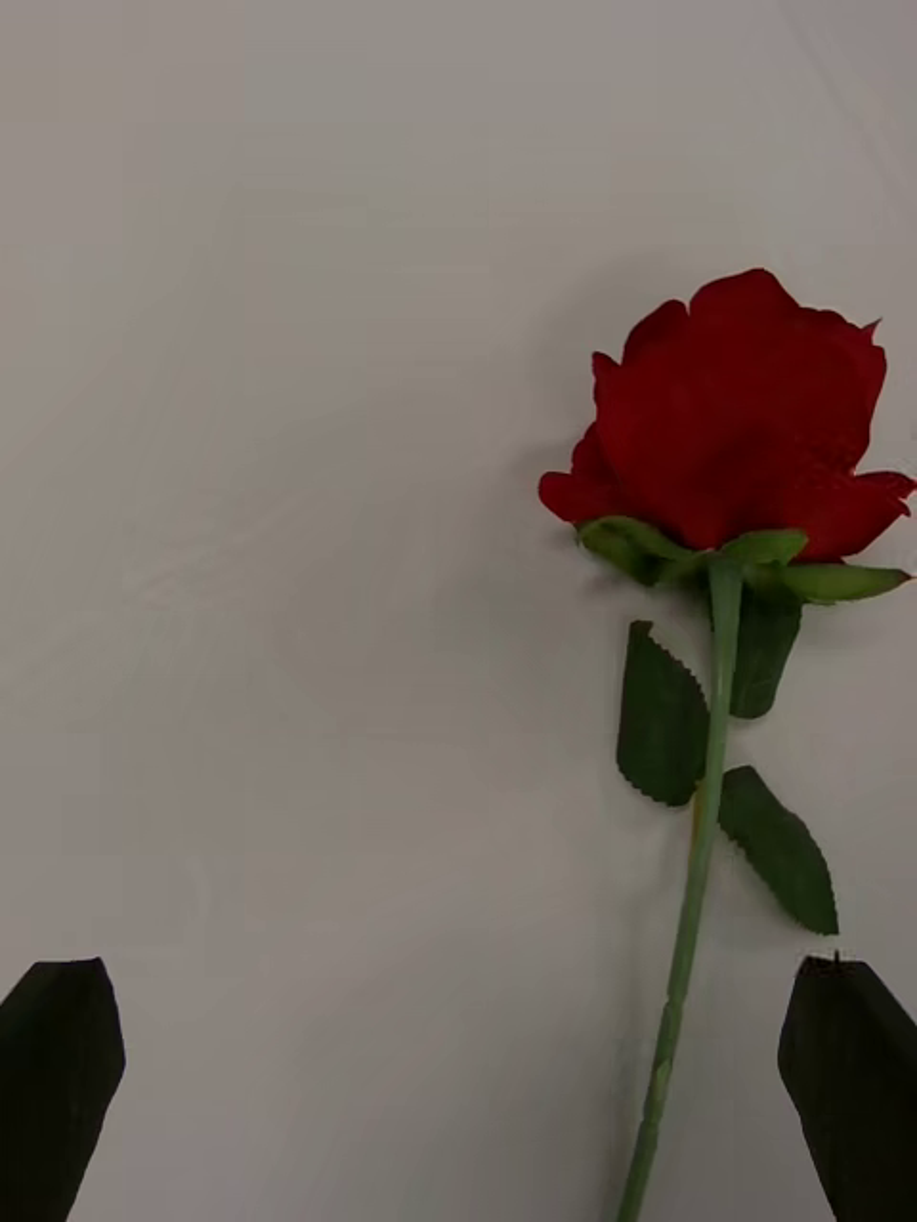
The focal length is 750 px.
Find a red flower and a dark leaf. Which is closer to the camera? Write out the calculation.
Red flower: at (740, 405), depth: about 16.9 cm
Dark leaf: at (663, 718), depth: about 21.4 cm
Compare the depths: 16.9 < 21.4
Answer: red flower
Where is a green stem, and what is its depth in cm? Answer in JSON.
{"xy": [725, 579], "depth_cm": 19.4}
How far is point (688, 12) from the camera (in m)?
0.255
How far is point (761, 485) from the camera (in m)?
0.173
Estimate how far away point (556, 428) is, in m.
0.228
